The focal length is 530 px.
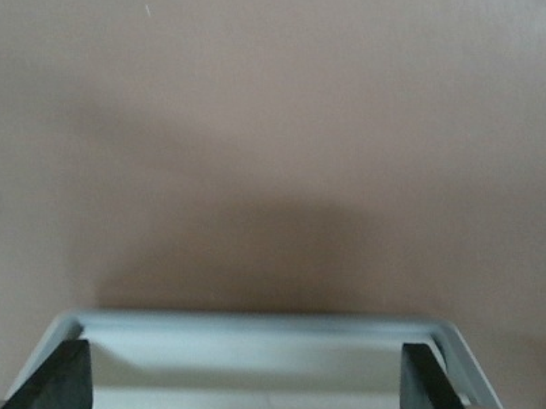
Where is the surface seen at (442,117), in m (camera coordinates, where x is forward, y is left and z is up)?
(0.328, -0.107, 0.056)

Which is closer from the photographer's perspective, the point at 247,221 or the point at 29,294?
the point at 247,221

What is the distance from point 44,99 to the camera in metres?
0.333

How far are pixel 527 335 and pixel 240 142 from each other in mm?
253

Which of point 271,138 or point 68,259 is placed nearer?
point 271,138

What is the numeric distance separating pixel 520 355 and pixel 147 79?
13.10 inches

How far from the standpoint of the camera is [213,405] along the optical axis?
30.5 cm

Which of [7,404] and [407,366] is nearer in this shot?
[7,404]

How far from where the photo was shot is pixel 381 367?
0.368 metres

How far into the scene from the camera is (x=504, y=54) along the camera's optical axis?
313 mm

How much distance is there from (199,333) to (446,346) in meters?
0.169

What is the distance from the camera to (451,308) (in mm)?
381

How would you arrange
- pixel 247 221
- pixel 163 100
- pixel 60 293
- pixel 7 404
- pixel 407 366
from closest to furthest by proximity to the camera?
pixel 7 404 → pixel 407 366 → pixel 163 100 → pixel 247 221 → pixel 60 293

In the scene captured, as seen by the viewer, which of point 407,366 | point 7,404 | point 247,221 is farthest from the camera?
point 247,221

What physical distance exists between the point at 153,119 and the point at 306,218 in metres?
0.120

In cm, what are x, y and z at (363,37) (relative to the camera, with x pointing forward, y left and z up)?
(31.2, -5.5, 10.1)

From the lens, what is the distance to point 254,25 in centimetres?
31.1

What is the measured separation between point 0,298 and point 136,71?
0.202 m

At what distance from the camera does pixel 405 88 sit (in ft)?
1.057

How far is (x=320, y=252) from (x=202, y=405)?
12.6cm

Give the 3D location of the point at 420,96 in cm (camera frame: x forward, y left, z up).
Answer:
(32.4, -9.2, 6.8)

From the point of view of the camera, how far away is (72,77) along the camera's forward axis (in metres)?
0.327

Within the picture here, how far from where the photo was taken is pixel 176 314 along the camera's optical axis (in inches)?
15.05
